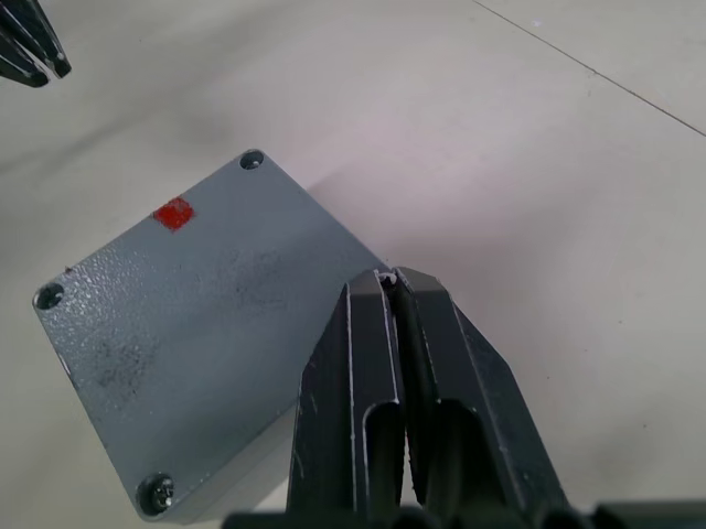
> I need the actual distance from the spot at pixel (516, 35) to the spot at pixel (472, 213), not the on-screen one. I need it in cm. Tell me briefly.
Around 12.3 cm.
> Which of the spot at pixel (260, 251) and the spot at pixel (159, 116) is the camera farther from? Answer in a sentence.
The spot at pixel (159, 116) is further away.
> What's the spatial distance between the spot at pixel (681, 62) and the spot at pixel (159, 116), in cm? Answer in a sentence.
It comes to 26.8 cm.
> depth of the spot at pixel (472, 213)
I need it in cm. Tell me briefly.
Maybe 17.7 cm.
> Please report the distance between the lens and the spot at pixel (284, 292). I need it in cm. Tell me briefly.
Looks like 11.1 cm.
